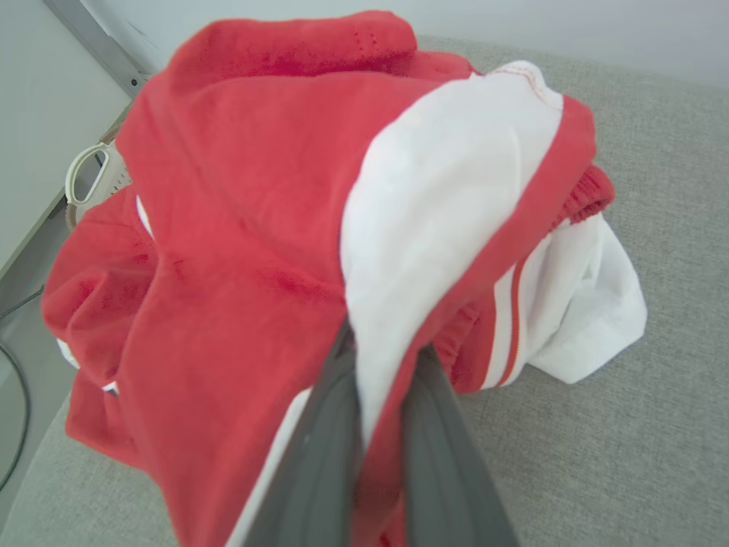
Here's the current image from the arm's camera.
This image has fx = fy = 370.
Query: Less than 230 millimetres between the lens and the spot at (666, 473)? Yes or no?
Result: Yes
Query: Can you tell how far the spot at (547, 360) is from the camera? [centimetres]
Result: Around 15.4 centimetres
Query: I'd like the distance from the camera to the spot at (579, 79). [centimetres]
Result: Around 23.4 centimetres
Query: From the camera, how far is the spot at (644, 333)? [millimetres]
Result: Around 157 millimetres
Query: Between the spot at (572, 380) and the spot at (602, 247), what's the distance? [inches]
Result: Around 2.2 inches
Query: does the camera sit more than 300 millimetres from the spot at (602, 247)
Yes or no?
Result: No
